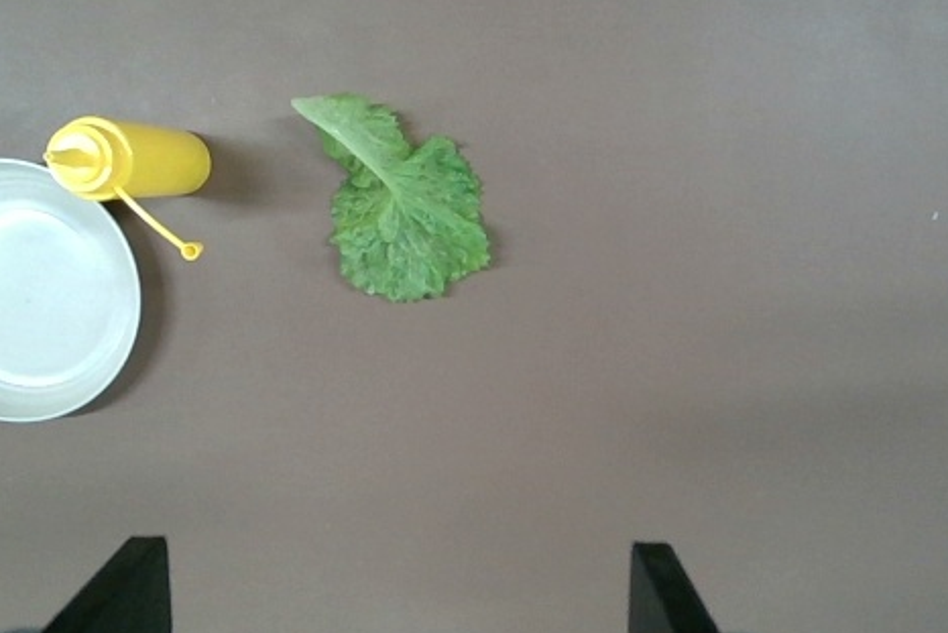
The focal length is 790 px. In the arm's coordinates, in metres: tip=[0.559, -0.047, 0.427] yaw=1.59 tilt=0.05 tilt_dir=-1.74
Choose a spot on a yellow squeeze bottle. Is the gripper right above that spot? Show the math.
Yellow squeeze bottle: at (133, 159)
Where the gripper would land: (468, 292)
Gap right in the picture ~ -0.190 m
Gap up in the picture ~ 0.098 m
Picture right, in the arm's axes = (cos(yaw), sin(yaw)) = (cos(1.59), sin(1.59)) = (-0.019, 1.000)
Picture up, in the arm's axes = (-sin(yaw), cos(yaw)) = (-1.000, -0.019)
Move = gap right * picture right + gap up * picture up = -0.190 * (-0.019, 1.000) + 0.098 * (-1.000, -0.019) = (-0.094, -0.192) m
New position = tip + move = (0.559, -0.047) + (-0.094, -0.192) = (0.465, -0.239) m
Distance to move = sqrt((-0.094)**2 + (-0.192)**2) = 0.214 m
Lined up (within 0.02 m)? 0.214 >= 0.02, so no
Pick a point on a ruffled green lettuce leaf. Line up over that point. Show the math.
Ruffled green lettuce leaf: at (399, 204)
Where the gripper would land: (468, 292)
Gap right in the picture ~ -0.048 m
Gap up in the picture ~ 0.067 m
Picture right, in the arm's axes = (cos(yaw), sin(yaw)) = (cos(1.59), sin(1.59)) = (-0.019, 1.000)
Picture up, in the arm's axes = (-sin(yaw), cos(yaw)) = (-1.000, -0.019)
Move = gap right * picture right + gap up * picture up = -0.048 * (-0.019, 1.000) + 0.067 * (-1.000, -0.019) = (-0.066, -0.049) m
New position = tip + move = (0.559, -0.047) + (-0.066, -0.049) = (0.493, -0.096) m
Distance to move = sqrt((-0.066)**2 + (-0.049)**2) = 0.082 m
Lined up already (within 0.02 m)? 0.082 >= 0.02, so no
